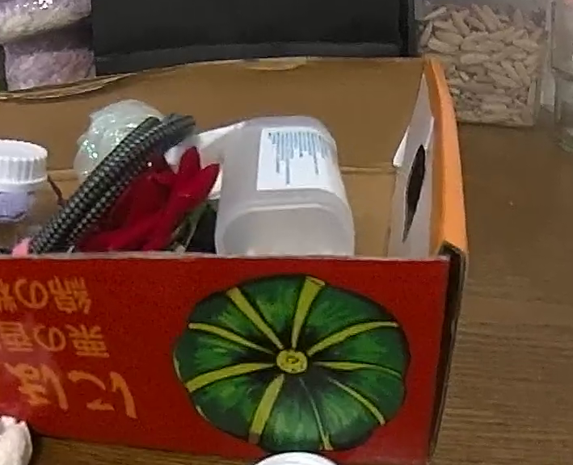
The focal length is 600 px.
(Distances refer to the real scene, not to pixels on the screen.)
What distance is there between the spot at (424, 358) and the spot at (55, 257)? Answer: Approximately 3.7 inches
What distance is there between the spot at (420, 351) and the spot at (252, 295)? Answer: Approximately 1.6 inches
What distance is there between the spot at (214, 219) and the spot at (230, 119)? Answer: Approximately 6.6 inches
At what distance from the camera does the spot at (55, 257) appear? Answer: Approximately 5.6 inches
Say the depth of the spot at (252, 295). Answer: Approximately 5.4 inches
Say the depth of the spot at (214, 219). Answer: Approximately 8.1 inches
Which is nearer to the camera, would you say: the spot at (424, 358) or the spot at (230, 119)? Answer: The spot at (424, 358)
